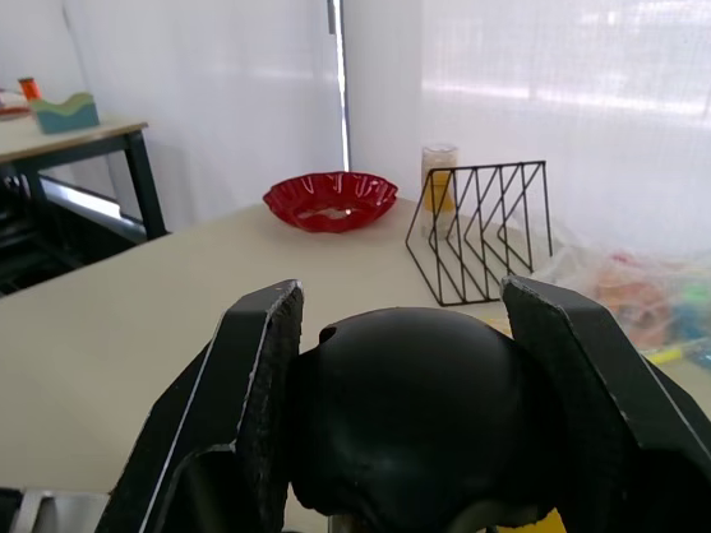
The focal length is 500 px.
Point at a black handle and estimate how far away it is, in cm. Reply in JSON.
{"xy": [418, 427], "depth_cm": 6.6}
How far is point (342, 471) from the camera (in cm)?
6.6
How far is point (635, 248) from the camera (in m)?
0.757
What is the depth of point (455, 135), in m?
0.921
